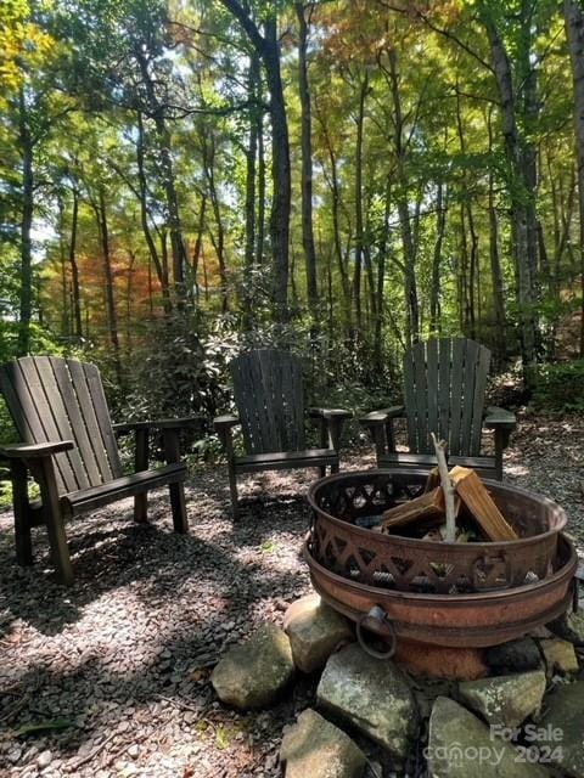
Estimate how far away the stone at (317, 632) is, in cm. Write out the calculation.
Opposite edges: (343, 617), (296, 667)
True size: about 20.7 cm
Size in the image = sqrt((343 - 296)^2 + (667 - 617)^2) = 69 px
Focal length: about 420 px
Distance = focal length * true size / size in the image = 420 * 20.7 / 69 = 126.0 cm
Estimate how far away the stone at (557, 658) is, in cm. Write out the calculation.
Opposite edges: (543, 655), (576, 656)
True size: about 9.4 cm
Size in the image = sqrt((576 - 543)^2 + (656 - 655)^2) = 33 px
Distance = focal length * true size / size in the image = 420 * 9.4 / 33 = 119.6 cm
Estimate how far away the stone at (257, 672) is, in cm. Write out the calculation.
Opposite edges: (216, 695), (290, 645)
True size: about 26.6 cm
Size in the image = sqrt((290 - 216)^2 + (695 - 645)^2) = 89 px
Distance = focal length * true size / size in the image = 420 * 26.6 / 89 = 125.5 cm
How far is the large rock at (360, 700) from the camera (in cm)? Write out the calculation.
Opposite edges: (324, 667), (416, 730)
True size: about 29.3 cm
Size in the image = sqrt((416 - 324)^2 + (730 - 667)^2) = 112 px
Distance = focal length * true size / size in the image = 420 * 29.3 / 112 = 109.9 cm
